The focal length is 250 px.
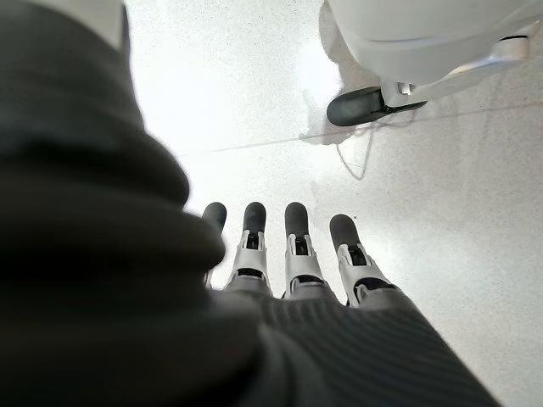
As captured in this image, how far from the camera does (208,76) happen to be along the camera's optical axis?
1.922 feet

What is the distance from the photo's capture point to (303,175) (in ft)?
1.836

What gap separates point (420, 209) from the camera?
500 mm

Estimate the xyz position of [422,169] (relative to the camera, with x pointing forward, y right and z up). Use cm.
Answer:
(48.3, 33.1, 7.0)

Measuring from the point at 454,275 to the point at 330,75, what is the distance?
473 mm

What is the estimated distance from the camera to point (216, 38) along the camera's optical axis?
1.845 feet

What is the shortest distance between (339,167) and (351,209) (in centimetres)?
9.3

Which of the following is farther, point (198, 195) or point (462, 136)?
point (198, 195)

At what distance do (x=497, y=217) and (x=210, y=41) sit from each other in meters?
0.680

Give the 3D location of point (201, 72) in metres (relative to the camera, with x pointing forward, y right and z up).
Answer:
(0.589, -0.113, 0.311)

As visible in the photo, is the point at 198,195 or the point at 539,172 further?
the point at 198,195

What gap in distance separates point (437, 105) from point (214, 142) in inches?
17.84

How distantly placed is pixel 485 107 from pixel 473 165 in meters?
0.101

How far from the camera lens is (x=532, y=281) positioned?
0.461 m

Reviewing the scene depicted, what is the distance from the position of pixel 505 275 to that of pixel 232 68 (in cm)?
69.3

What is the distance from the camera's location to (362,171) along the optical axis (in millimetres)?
519

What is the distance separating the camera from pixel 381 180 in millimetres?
511

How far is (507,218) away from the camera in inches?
17.90

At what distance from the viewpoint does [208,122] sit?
607mm

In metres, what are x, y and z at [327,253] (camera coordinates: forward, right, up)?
(0.578, 0.177, -0.108)
